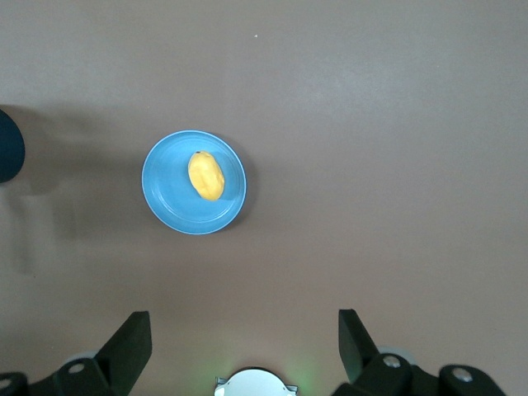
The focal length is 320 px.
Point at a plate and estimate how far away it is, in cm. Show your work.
Pixel: (176, 204)
Edges: (142, 182), (246, 182)
Apparent size = 246 − 142 = 104 px
Actual size ≈ 19.9 cm
Depth = focal length × actual size / apparent size = 320 × 19.9 / 104 = 61.2 cm
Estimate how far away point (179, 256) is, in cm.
65.3
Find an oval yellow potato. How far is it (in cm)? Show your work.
Pixel: (206, 175)
Edges: (194, 154), (217, 199)
Apparent size = √((217 − 194)² + (199 − 154)²) = 51 px
Actual size ≈ 8.6 cm
Depth = focal length × actual size / apparent size = 320 × 8.6 / 51 = 54.0 cm
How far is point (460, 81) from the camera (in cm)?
53.8
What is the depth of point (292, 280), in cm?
64.6
